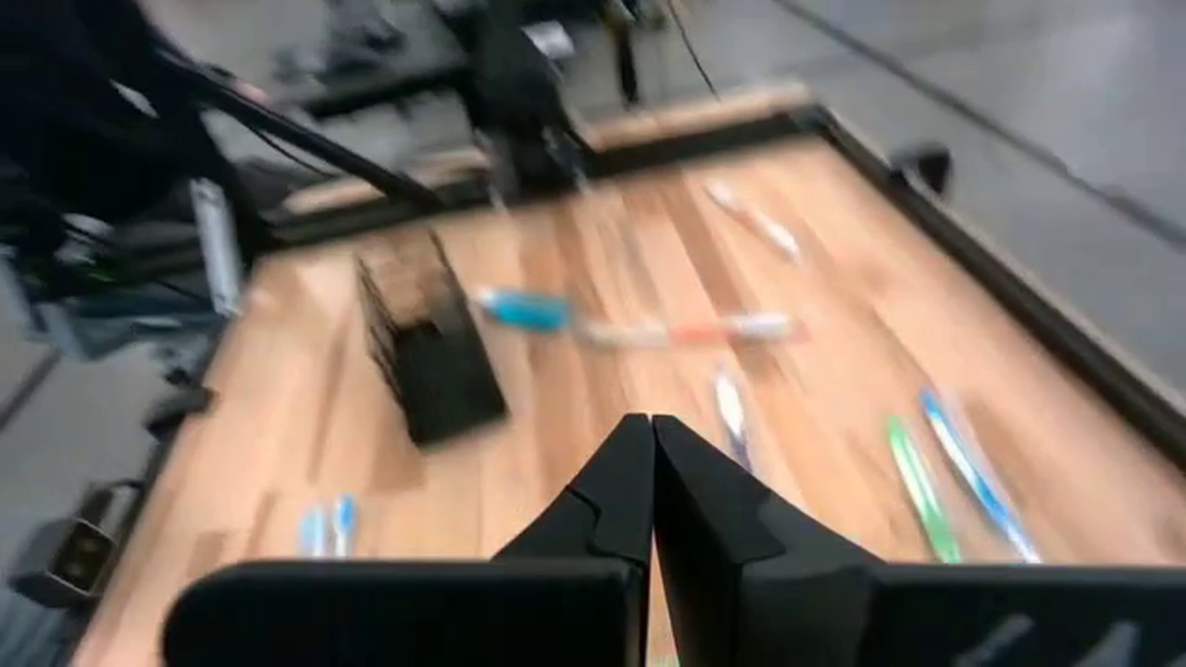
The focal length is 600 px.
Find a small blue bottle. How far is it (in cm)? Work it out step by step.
Pixel: (521, 308)
Edge pixels: (477, 302), (569, 317)
Size in the image = sqrt((569 - 477)^2 + (317 - 302)^2) = 93 px
True size: about 9.5 cm
Distance = focal length * true size / size in the image = 600 * 9.5 / 93 = 61.3 cm
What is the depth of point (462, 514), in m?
0.431
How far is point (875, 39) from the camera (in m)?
3.287
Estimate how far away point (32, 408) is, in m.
1.907
